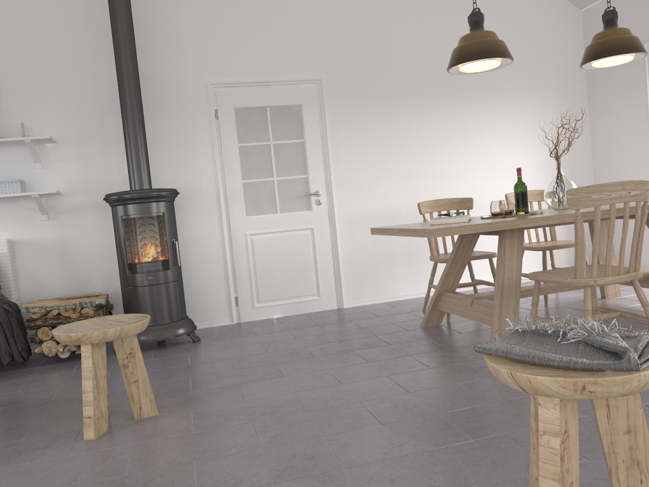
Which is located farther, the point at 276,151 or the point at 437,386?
the point at 276,151

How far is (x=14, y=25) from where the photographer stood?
4.39 metres

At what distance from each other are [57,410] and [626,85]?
208 inches

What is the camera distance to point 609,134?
5.45 m

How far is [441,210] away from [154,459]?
10.1 feet

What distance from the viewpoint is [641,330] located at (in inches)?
133

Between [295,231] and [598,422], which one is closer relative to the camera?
[598,422]

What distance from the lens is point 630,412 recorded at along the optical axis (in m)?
1.39

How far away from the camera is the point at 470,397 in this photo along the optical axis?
253cm

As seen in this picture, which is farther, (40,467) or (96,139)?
(96,139)

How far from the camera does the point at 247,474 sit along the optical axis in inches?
78.2

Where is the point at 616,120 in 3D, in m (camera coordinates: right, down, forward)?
(2.77, -1.17, 5.34)

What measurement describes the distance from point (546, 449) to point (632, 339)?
0.40 meters

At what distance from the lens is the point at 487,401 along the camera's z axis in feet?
8.10

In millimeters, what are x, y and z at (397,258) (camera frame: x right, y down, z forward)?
(682, 139, 5235)

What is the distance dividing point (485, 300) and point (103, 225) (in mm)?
3064

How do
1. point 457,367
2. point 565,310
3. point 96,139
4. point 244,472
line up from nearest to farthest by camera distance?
1. point 244,472
2. point 457,367
3. point 565,310
4. point 96,139

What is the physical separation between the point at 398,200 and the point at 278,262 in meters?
1.26

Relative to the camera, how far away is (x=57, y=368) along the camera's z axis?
3.86 metres

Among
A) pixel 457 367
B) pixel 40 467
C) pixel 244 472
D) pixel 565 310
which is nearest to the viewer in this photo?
pixel 244 472

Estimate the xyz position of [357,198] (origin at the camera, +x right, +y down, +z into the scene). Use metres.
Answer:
(0.30, -0.41, 5.12)

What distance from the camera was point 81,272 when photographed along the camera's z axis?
4570 mm

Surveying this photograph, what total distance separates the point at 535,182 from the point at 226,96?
3.09 meters
